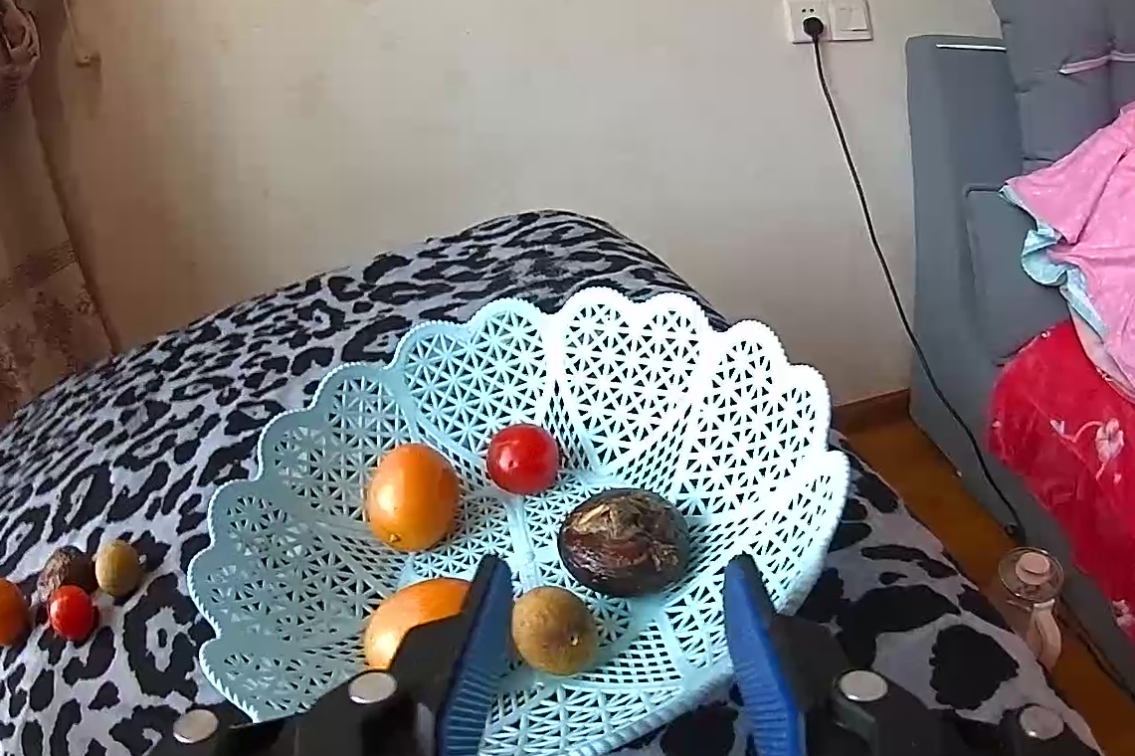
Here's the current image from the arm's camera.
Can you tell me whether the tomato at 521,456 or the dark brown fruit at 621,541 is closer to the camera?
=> the dark brown fruit
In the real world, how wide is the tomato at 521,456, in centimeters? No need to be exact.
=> approximately 3 cm
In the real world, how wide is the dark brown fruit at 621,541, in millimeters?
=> approximately 40 mm
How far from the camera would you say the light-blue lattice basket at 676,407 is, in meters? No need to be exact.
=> approximately 0.25 m
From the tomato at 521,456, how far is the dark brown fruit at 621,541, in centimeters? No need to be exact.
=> approximately 7 cm
